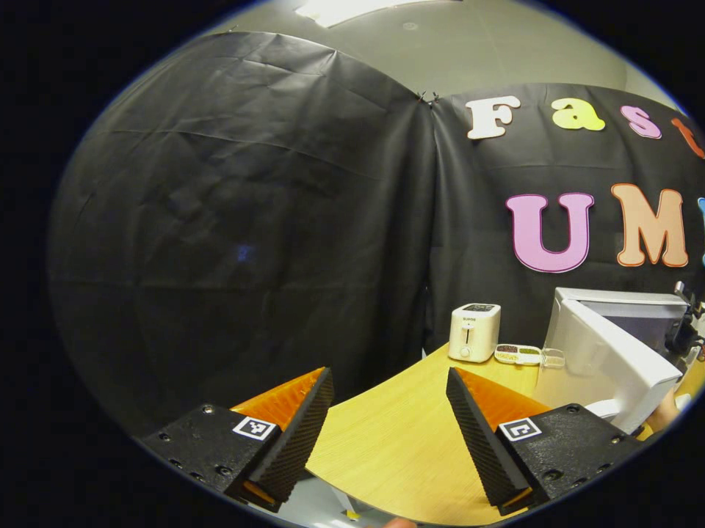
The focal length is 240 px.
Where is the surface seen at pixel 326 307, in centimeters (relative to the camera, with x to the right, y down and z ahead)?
(-6.7, 12.2, 57.4)

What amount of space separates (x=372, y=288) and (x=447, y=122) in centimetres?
98.4

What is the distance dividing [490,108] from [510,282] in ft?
2.96

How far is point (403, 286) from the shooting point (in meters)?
0.78

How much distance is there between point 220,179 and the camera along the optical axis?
41.7 centimetres

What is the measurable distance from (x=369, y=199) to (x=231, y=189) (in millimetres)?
397

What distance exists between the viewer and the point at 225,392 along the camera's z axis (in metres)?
0.39

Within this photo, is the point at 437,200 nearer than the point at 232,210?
No

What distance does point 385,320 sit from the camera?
72.2cm

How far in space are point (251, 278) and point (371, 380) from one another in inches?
20.00

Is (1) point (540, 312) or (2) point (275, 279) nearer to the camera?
(2) point (275, 279)

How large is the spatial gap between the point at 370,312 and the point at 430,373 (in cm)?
25.9

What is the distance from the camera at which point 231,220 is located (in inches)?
17.27

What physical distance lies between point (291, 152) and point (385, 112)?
502 mm

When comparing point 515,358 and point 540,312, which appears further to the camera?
point 540,312

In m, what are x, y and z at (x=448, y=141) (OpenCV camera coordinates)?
(0.411, -0.649, 0.875)

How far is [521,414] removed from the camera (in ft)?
0.20

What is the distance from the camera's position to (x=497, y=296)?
0.71 m

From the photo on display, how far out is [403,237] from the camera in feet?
2.56

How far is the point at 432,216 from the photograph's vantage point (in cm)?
87.9

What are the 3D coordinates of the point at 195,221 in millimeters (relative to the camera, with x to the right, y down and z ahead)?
(-320, -95, 390)

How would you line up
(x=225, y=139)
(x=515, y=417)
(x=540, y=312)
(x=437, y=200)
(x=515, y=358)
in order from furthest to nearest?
(x=437, y=200) → (x=540, y=312) → (x=515, y=358) → (x=225, y=139) → (x=515, y=417)

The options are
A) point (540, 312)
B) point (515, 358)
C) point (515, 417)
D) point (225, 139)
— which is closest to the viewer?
point (515, 417)
